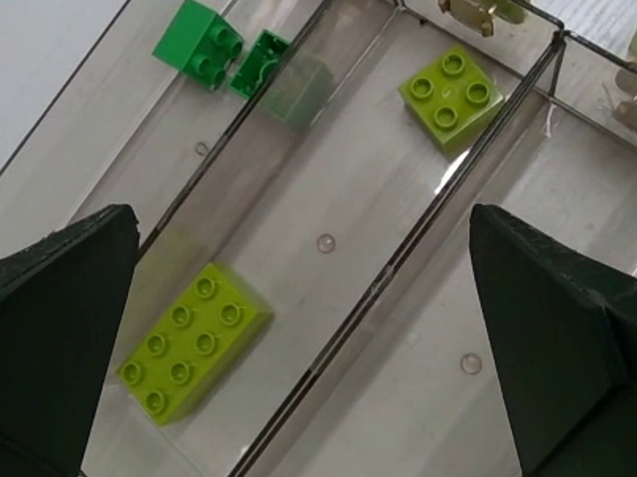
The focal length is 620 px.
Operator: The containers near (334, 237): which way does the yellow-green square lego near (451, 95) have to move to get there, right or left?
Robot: Left
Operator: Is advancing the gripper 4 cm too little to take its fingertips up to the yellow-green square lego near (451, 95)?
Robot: Yes
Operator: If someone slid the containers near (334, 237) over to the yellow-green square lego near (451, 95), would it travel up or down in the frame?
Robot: Up
